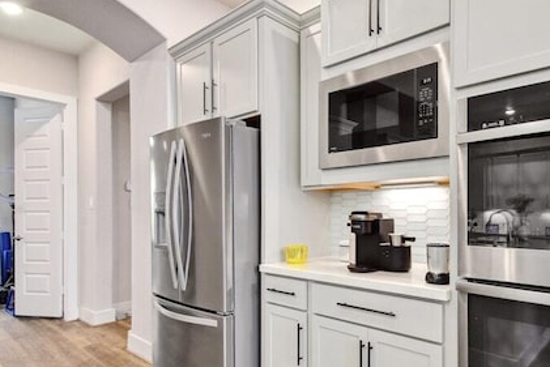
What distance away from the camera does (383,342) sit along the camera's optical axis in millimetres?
1623

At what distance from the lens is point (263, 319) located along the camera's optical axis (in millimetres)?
2278

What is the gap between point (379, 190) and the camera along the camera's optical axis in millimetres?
2379

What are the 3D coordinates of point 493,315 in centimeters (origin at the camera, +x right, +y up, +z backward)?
(80, -49, -129)

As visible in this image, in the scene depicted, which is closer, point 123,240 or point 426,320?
point 426,320

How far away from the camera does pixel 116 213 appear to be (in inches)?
190

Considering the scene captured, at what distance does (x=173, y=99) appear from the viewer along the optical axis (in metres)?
3.27

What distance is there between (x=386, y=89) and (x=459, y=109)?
0.51 metres

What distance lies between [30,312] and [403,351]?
4.74m

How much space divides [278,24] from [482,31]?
4.55ft

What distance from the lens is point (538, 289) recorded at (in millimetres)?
1176

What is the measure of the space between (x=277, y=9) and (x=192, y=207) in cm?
133

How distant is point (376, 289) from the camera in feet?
5.42

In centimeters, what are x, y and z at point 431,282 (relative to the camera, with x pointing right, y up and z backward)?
(67, -42, -154)

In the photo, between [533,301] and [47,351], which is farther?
[47,351]

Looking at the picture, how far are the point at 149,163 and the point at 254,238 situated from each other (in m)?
1.30

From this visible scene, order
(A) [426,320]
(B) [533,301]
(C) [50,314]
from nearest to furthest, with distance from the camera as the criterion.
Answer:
1. (B) [533,301]
2. (A) [426,320]
3. (C) [50,314]

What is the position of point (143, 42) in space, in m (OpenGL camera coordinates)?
(-1.06, 1.16, -3.44)

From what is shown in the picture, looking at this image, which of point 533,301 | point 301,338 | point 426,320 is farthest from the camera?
point 301,338

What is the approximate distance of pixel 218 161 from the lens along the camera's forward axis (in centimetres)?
233

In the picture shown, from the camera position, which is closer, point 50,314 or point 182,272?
point 182,272

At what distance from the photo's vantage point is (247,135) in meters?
2.41

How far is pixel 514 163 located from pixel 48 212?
4919mm
